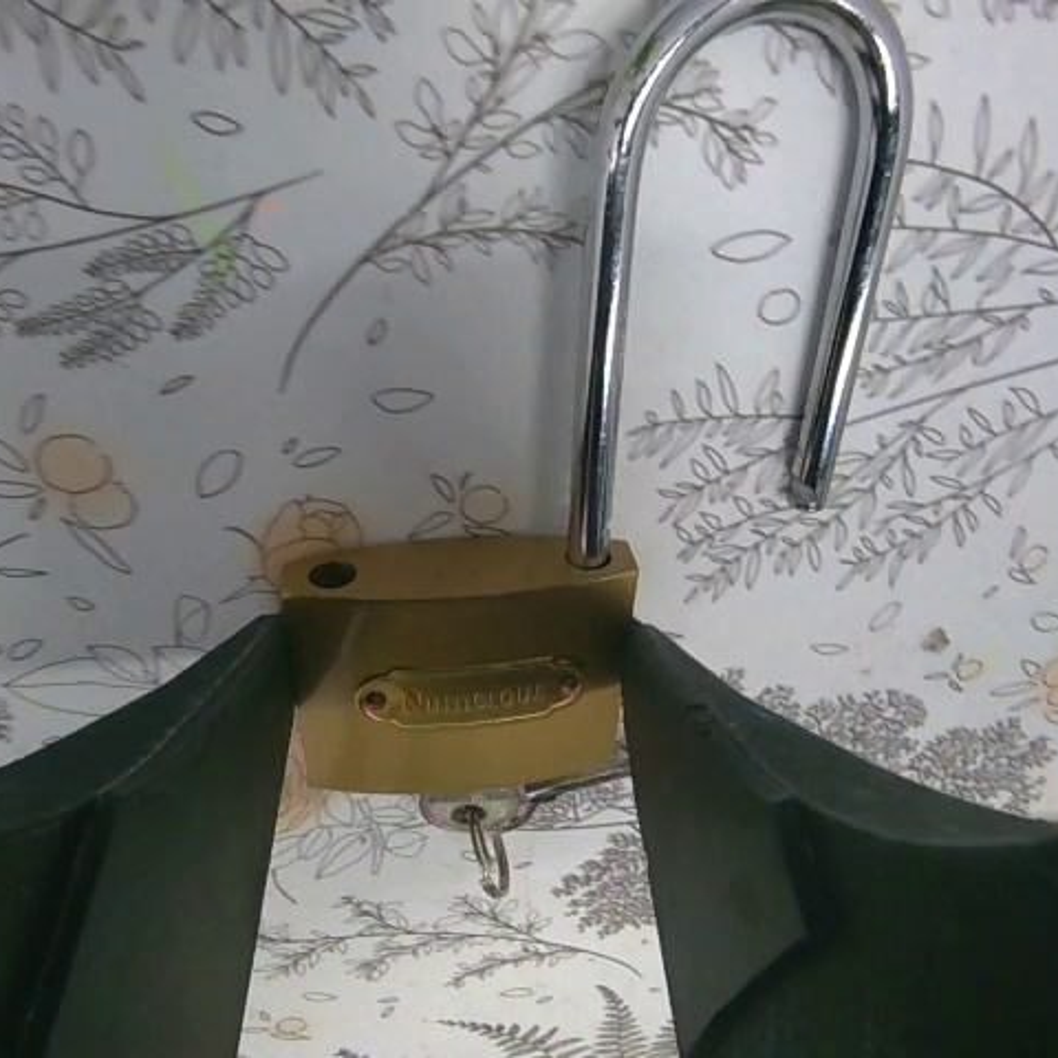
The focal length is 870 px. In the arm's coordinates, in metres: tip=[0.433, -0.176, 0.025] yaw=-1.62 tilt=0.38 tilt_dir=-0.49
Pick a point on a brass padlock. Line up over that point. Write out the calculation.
Brass padlock: at (455, 662)
Spot straight below the gripper: (457, 641)
Error right in the image ≈ -0.002 m
Error up in the image ≈ 0.005 m (measured parallel to the ground, though from here the point appears below the landing spot)
Image right, in the arm's axes = (cos(yaw), sin(yaw)) = (cos(-1.62), sin(-1.62)) = (-0.049, -0.999)
Image up, in the arm's axes = (-sin(yaw), cos(yaw)) = (0.999, -0.049)
Move = error right × image right + error up × image up = -0.002 × (-0.049, -0.999) + 0.005 × (0.999, -0.049) = (0.005, 0.002) m
Goal = tip + move = (0.433, -0.176) + (0.005, 0.002) = (0.438, -0.174) m
Distance to move = √(0.005² + 0.002²) = 0.005 m
Lined up already (within 0.02 m)? 0.005 < 0.02, so yes
